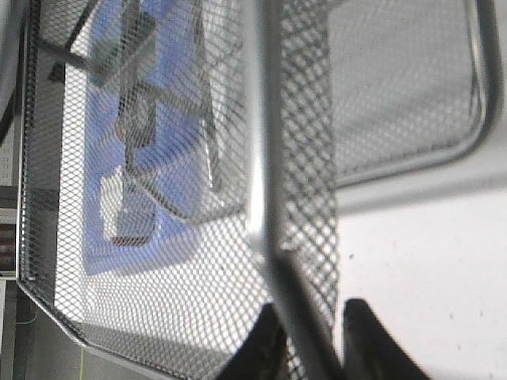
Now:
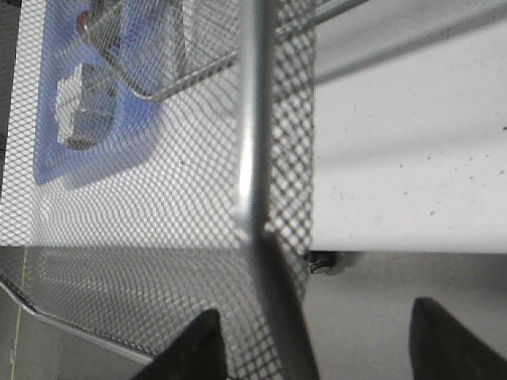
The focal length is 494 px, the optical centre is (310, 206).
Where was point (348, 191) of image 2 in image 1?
hidden
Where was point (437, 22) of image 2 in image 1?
[477, 168]
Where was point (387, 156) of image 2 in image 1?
[435, 303]
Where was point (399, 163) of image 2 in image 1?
[449, 313]
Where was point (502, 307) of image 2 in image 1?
out of view
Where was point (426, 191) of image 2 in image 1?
[482, 350]
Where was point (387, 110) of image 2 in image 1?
[431, 252]
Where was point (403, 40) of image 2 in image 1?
[442, 181]
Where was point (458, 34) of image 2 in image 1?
[502, 185]
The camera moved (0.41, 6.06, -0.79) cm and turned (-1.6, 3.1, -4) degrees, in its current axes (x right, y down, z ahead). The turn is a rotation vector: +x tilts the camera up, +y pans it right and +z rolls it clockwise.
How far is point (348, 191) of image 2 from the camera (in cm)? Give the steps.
Match in image 1: hidden, so can't triangulate
Depth ≈ 23.6 cm
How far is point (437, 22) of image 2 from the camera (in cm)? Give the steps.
Match in image 1: (477, 168)
Lens distortion: small
With the camera's turn undone = (477, 168) rotated by (1.6, -3.1, 4) degrees = (451, 166)
Parallax in y = 166 − 22 = 144 px
Pixels from centre = 166 − 206 = -40 px
Depth = (focal length × move down − pixels from centre × move ahead) ÷ parallax = (494 × 6.06 − (-40) × (-0.79)) ÷ 144 = (2993.64 − 31.6) ÷ 144 = 2962.04 ÷ 144 = 20.6 cm
